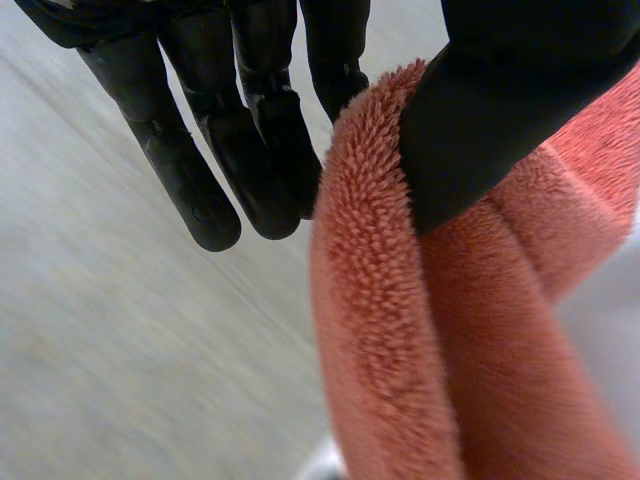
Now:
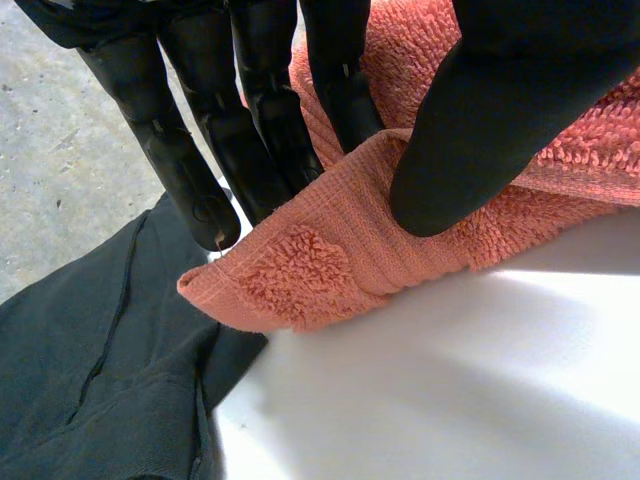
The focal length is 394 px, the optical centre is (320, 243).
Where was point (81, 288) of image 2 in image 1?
out of view
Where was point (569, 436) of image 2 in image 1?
out of view
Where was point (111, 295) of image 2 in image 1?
out of view
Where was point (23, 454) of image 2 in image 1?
out of view
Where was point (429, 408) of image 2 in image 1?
out of view
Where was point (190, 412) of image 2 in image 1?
out of view
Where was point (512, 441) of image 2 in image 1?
out of view
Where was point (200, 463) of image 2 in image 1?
out of view
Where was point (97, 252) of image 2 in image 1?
out of view
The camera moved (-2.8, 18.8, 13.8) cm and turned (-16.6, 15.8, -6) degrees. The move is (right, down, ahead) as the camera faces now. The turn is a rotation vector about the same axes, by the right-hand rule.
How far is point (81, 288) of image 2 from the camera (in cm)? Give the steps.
Same point in image 1: out of view, so can't triangulate
Depth by eye ≈ 20.2 cm
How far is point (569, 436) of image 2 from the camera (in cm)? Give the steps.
Same point in image 1: out of view, so can't triangulate
Depth by eye ≈ 8.2 cm
